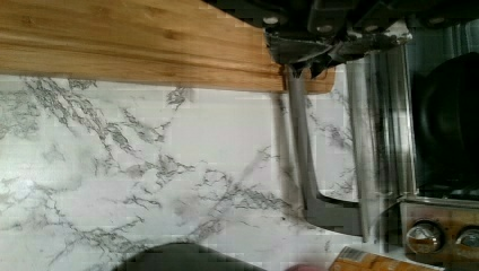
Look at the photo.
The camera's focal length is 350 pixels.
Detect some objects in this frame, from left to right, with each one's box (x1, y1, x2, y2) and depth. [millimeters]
1. wooden cutting board: [0, 0, 285, 91]; 285 mm
2. silver stove: [347, 21, 479, 271]; 422 mm
3. black frying pan: [412, 53, 479, 175]; 442 mm

